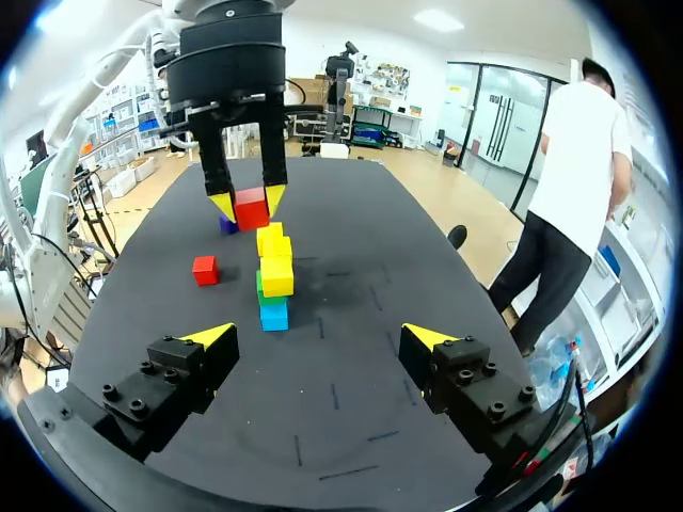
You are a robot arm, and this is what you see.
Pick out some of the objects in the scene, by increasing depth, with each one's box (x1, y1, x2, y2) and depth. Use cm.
yellow cube: [260, 257, 293, 298]; 21.0 cm
yellow cube: [261, 237, 292, 260]; 23.6 cm
green cube: [256, 270, 287, 306]; 23.8 cm
blue cube: [260, 303, 289, 332]; 23.9 cm
yellow cube: [257, 222, 284, 257]; 26.1 cm
purple cube: [219, 214, 239, 235]; 37.2 cm
white storage bin: [134, 157, 155, 182]; 223.7 cm
cardboard box: [287, 76, 353, 116]; 308.8 cm
cardboard box: [369, 96, 392, 110]; 380.7 cm

